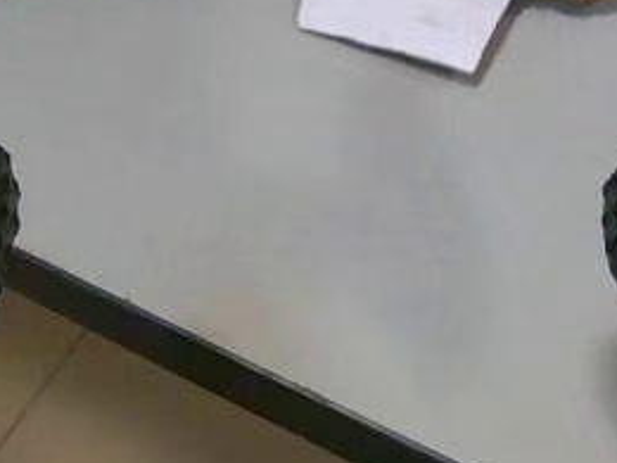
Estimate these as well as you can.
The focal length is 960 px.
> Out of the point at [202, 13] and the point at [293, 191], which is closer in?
The point at [293, 191].
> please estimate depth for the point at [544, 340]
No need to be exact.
Around 16 centimeters.
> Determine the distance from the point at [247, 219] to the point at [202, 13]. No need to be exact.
Around 6 centimeters.
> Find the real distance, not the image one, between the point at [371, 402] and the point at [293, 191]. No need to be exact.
Around 4 centimeters.
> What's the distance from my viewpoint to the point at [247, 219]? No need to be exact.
Around 17 centimeters.
